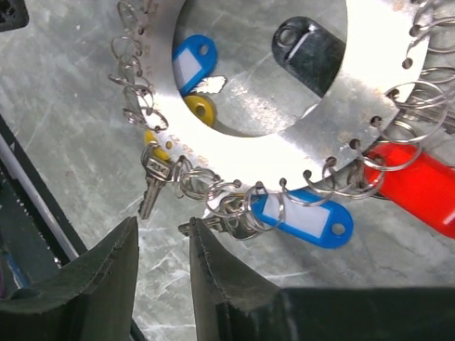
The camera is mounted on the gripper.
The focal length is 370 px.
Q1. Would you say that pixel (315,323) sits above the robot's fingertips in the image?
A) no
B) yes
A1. A)

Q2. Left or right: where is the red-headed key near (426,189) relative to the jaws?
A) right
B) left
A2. A)

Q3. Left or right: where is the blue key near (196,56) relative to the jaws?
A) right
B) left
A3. A)

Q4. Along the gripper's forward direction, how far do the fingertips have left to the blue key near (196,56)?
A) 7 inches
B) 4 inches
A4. B)

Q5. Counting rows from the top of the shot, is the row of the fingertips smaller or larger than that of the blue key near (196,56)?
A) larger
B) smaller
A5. A)

